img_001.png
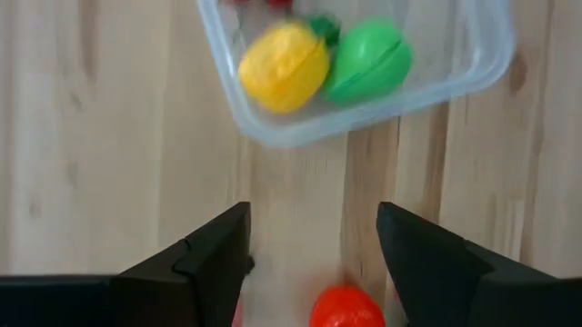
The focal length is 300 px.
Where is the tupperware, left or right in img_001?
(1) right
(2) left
1
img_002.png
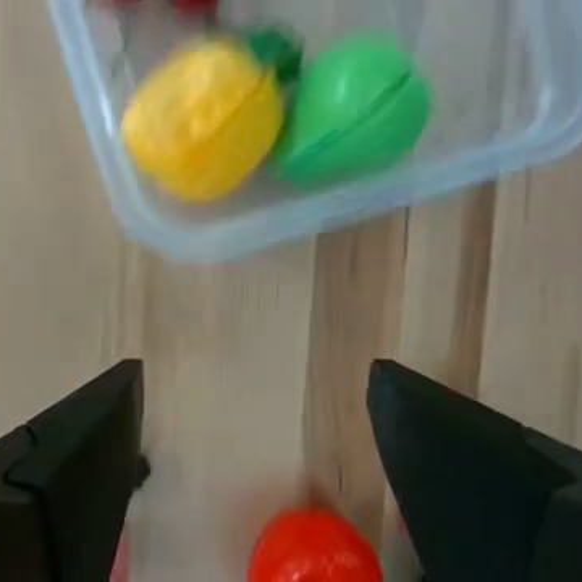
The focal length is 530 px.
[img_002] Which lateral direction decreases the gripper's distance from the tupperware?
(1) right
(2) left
1
